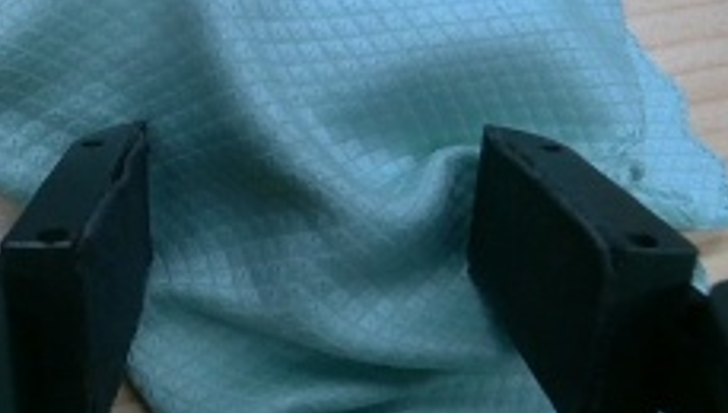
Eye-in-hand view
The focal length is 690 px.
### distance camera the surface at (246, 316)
Its depth is about 88 mm.

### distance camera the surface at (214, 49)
Its depth is about 82 mm.

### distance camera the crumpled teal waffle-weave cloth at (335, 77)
Its depth is about 88 mm.

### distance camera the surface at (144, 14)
Its depth is about 84 mm.

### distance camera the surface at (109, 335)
Its depth is about 71 mm.

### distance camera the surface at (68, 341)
Its depth is about 64 mm.

